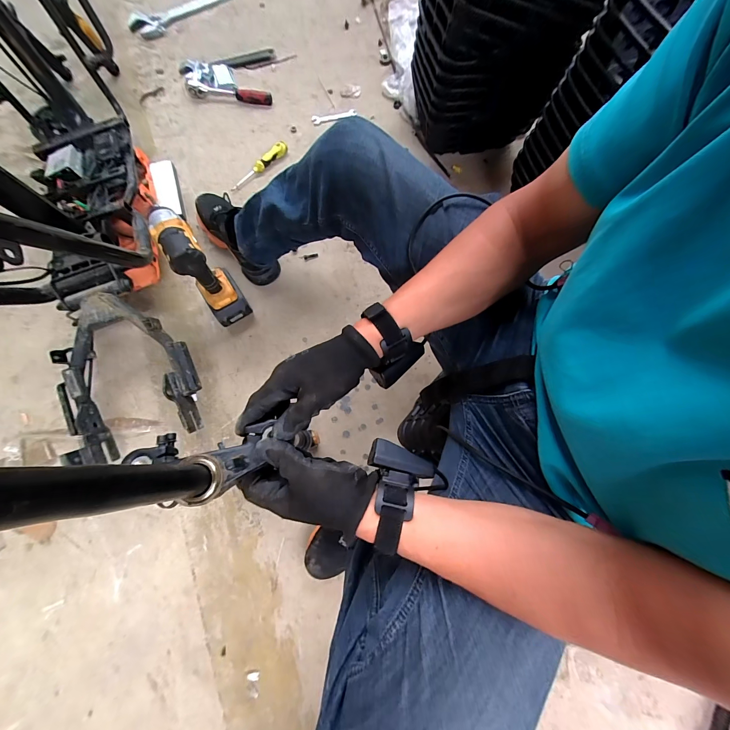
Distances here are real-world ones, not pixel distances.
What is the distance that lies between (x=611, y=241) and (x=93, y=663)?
0.99 m

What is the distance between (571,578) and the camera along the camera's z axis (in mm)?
228

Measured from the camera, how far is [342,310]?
765mm

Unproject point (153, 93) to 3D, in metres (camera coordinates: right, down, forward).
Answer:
(-0.673, -0.864, 0.980)

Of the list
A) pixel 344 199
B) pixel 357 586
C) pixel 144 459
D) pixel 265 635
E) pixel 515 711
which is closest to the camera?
pixel 515 711

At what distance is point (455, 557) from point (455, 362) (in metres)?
0.24

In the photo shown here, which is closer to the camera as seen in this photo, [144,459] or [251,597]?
[144,459]

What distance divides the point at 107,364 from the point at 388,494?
0.78m

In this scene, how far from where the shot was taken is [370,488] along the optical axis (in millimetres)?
299

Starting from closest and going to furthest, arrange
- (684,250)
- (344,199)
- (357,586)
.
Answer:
(684,250) → (357,586) → (344,199)

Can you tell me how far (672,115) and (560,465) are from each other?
0.887 feet

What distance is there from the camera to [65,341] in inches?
28.90

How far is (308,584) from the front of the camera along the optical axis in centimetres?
61.4

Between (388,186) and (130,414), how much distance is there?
2.365 feet

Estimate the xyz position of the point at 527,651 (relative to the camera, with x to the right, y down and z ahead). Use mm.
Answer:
(132, 233, 250)

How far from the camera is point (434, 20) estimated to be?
0.67m

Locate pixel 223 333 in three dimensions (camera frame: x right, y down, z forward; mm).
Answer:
(-346, -78, 752)

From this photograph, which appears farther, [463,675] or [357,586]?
[357,586]

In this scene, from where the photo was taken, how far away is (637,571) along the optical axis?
216mm

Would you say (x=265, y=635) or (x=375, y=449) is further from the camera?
(x=265, y=635)

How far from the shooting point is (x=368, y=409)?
70.8cm

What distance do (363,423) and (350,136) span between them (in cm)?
52.3

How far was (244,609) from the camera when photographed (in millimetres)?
599
